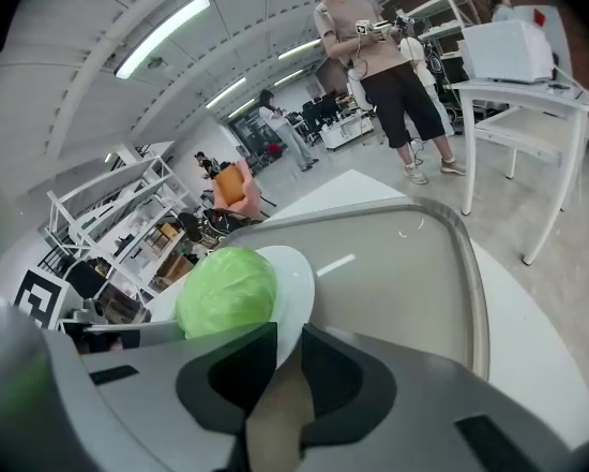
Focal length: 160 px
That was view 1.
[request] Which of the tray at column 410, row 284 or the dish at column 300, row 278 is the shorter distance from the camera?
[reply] tray
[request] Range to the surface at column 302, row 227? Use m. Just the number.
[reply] 0.21
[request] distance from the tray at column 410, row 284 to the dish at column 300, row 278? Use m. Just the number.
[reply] 0.09
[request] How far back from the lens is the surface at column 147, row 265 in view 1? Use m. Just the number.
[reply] 1.42
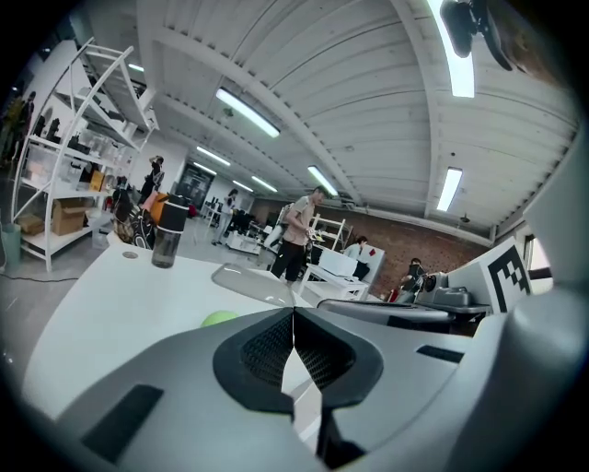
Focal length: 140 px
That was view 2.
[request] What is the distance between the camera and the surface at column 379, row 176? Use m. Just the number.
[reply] 2.59
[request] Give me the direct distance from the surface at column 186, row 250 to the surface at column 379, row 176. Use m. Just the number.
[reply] 4.25
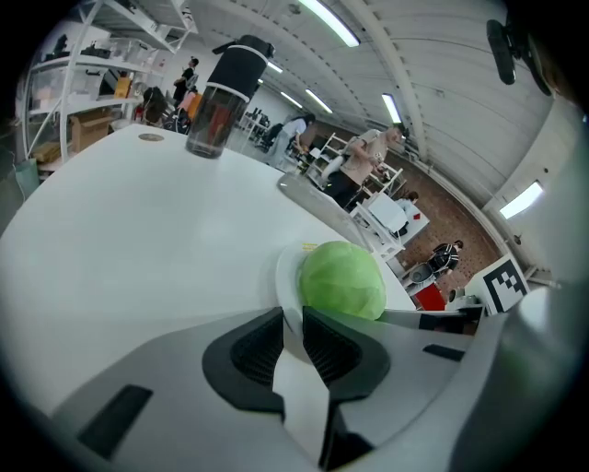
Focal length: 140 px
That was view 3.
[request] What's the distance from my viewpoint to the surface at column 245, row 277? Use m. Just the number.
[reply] 0.13
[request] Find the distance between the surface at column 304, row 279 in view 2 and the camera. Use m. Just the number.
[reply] 1.66
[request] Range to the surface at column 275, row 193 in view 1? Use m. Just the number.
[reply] 2.96
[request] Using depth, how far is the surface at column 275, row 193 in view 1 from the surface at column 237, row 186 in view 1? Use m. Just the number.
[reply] 0.99
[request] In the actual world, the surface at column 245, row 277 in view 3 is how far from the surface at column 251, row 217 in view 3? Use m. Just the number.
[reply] 0.10
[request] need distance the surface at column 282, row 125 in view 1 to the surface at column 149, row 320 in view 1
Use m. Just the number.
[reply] 3.00
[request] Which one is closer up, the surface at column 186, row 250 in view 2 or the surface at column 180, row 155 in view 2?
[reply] surface at column 186, row 250 in view 2
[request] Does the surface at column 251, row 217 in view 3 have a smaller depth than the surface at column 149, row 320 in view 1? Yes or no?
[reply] yes
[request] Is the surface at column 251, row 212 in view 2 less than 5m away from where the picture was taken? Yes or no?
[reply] no
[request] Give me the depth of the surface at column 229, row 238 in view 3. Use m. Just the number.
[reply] 0.15
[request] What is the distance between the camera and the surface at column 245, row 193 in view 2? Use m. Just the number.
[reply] 6.02
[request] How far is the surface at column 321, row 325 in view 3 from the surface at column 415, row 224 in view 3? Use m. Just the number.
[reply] 3.48
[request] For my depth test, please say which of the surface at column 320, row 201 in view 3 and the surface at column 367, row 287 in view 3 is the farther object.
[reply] surface at column 320, row 201 in view 3
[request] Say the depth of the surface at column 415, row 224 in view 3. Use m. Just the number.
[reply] 2.39
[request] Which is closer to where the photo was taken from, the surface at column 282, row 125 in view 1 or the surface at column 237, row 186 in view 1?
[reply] surface at column 237, row 186 in view 1
